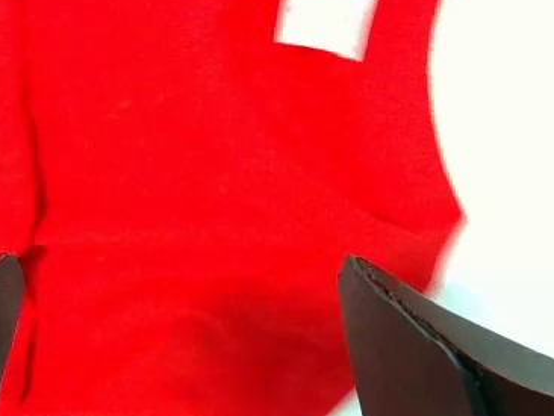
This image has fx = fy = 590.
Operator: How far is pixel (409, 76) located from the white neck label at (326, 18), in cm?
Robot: 3.9 cm
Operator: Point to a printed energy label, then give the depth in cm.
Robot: I'd need a view that shows the printed energy label, and this one doesn't.
